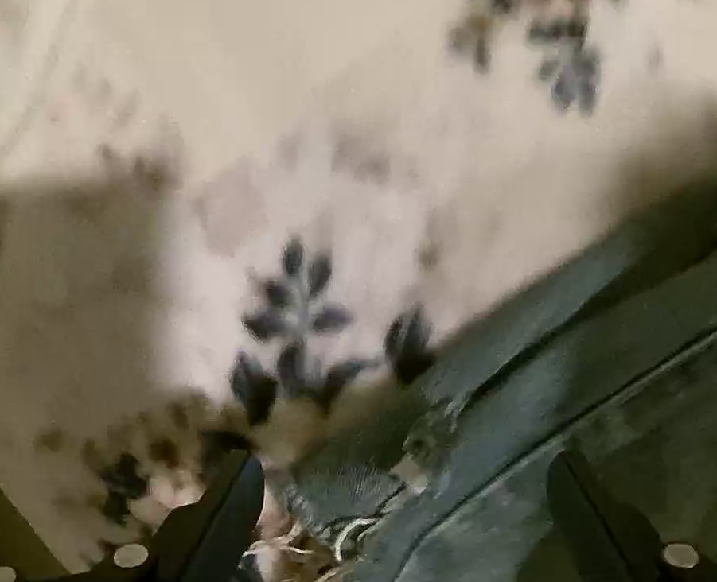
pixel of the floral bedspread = x=258, y=122
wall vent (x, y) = Not in view
